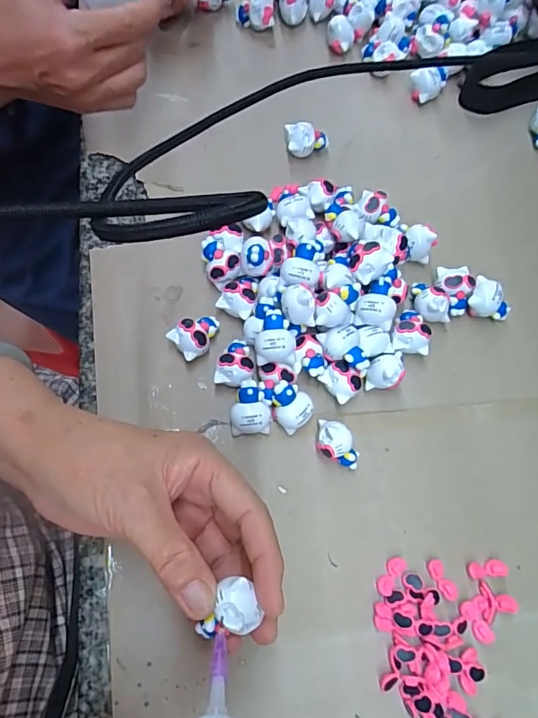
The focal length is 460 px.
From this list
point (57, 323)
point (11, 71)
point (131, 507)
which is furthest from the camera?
point (57, 323)

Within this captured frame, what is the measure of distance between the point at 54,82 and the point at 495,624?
43.8cm

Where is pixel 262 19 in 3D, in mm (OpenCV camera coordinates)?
(-8, -293, 422)

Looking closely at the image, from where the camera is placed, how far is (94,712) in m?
0.239

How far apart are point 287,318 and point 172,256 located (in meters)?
0.102

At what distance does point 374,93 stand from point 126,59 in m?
0.214

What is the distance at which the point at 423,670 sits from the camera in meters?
0.256

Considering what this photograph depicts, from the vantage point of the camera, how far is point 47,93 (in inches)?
12.45

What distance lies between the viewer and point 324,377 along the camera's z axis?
0.307 m

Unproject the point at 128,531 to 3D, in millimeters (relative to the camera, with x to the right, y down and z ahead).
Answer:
(-60, 74, 189)

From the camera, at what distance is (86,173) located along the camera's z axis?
1.177 ft

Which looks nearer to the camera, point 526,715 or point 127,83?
point 526,715

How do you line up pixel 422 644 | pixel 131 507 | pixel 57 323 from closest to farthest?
pixel 131 507 < pixel 422 644 < pixel 57 323

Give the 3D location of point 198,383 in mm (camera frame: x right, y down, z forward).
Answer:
(-49, 18, 310)

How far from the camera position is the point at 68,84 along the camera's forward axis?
1.000ft

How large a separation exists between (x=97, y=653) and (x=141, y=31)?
38.8 cm

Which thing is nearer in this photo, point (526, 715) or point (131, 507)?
point (131, 507)

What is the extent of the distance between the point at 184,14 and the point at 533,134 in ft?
1.046

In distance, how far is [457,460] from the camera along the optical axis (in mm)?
311

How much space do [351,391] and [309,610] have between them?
137 millimetres

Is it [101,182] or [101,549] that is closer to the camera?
[101,549]

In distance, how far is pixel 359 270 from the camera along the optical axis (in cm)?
31.2

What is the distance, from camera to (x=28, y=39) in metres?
0.288
